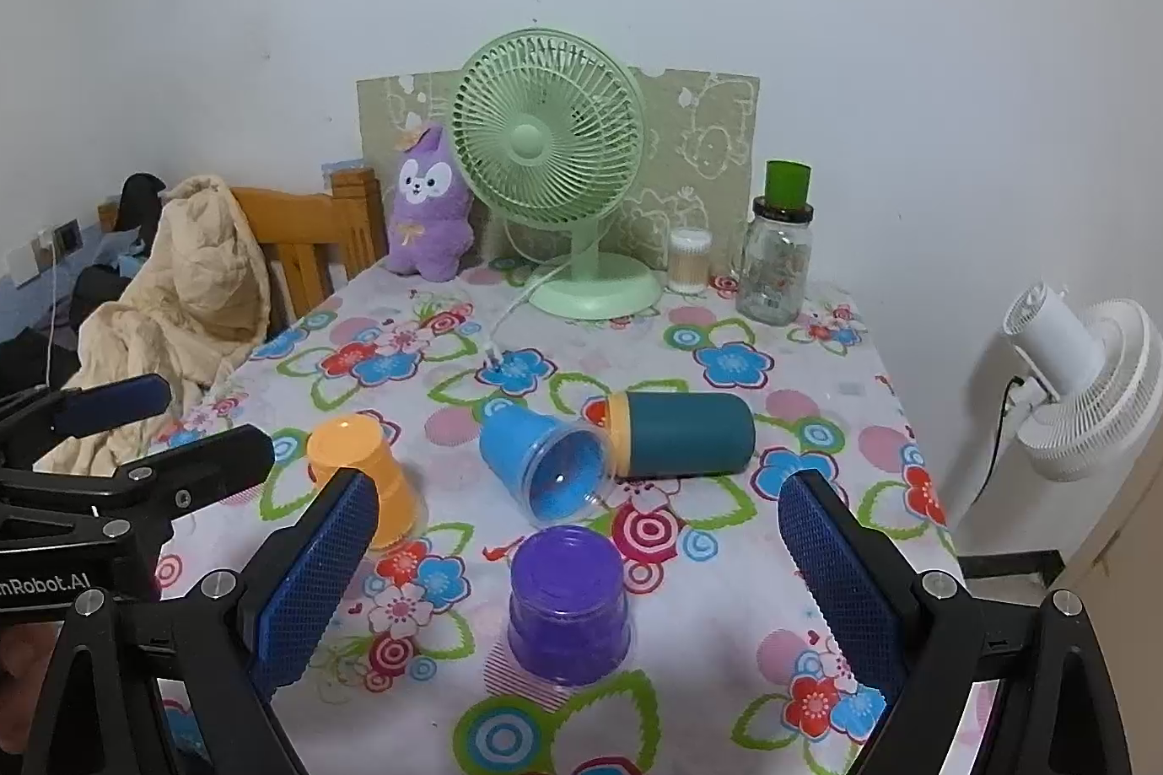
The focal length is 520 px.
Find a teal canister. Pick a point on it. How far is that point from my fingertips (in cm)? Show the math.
Where the fingertips would meet: at (580, 472), depth ≈ 12.9 cm
Teal canister: at (658, 432), depth ≈ 35.7 cm
Ahead = object depth − fingertip depth = 35.7 − 12.9 = 22.8 cm
Right of the fingertips ≈ 5.6 cm
Down from the fingertips ≈ 3.6 cm
Distance = √(ahead² + right² + down²) = √(22.8² + 5.6² + 3.6²) = 23.8 cm
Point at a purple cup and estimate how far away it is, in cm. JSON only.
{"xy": [569, 633], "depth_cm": 20.9}
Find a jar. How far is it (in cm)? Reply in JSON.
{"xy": [775, 253], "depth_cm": 55.2}
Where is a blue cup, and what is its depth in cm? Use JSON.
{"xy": [555, 474], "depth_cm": 36.2}
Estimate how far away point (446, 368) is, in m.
0.518
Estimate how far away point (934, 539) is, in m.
0.296
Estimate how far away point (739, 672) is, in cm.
23.5
